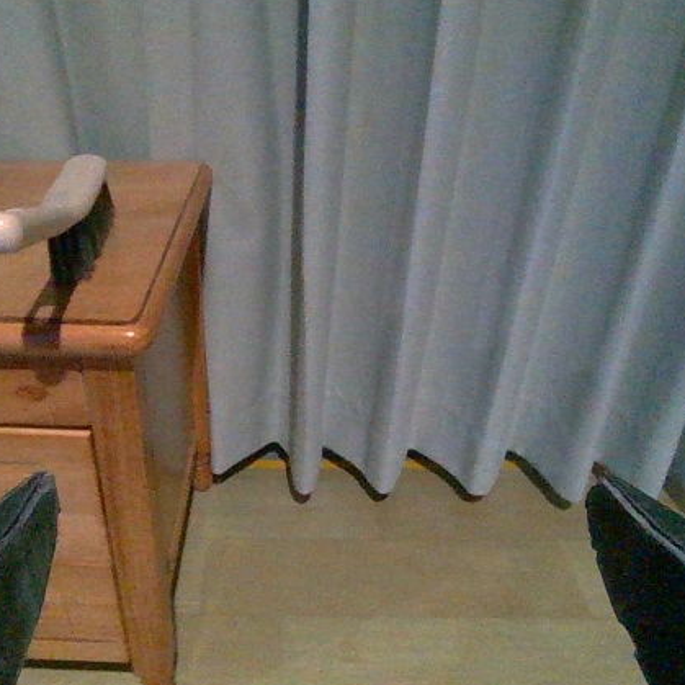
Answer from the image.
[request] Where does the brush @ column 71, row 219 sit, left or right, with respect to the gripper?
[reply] left
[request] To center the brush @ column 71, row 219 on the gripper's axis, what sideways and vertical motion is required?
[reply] left 5.6 inches, down 3.0 inches
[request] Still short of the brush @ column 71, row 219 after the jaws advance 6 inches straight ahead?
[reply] yes
